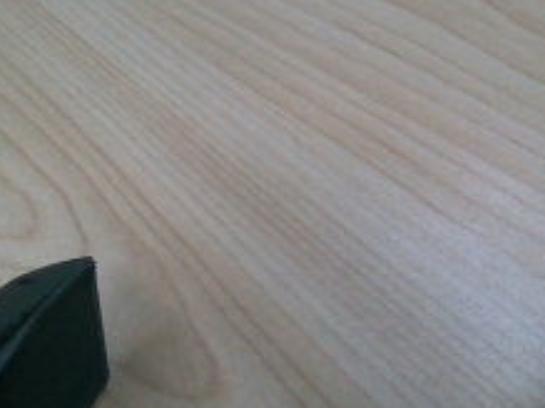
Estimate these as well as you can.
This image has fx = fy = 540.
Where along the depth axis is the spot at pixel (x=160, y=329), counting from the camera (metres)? The depth of the spot at pixel (x=160, y=329) is 0.101 metres.
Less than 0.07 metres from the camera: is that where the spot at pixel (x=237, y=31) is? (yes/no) No
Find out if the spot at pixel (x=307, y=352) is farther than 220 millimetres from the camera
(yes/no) No
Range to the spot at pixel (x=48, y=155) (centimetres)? Along the camera's viewing axis, the spot at pixel (x=48, y=155) is 12.3 centimetres out.
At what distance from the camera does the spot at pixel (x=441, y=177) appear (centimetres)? Seen from the camera, the spot at pixel (x=441, y=177) lies at a depth of 11.3 centimetres.
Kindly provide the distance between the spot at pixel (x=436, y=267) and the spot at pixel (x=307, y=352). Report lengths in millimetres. Going straight from the spot at pixel (x=436, y=267) to the spot at pixel (x=307, y=352) covers 30 millimetres.
